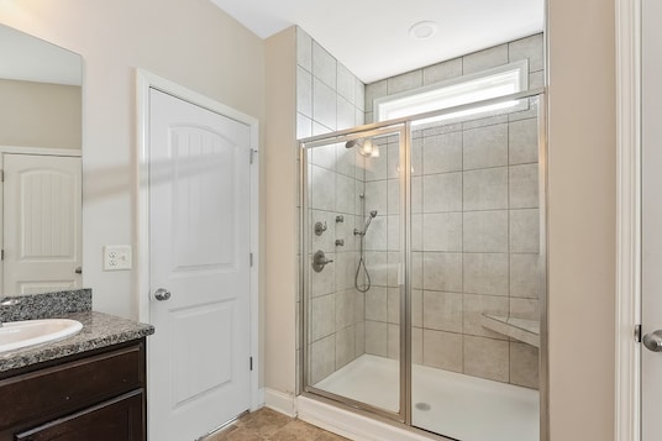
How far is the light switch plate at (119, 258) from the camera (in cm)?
157.7
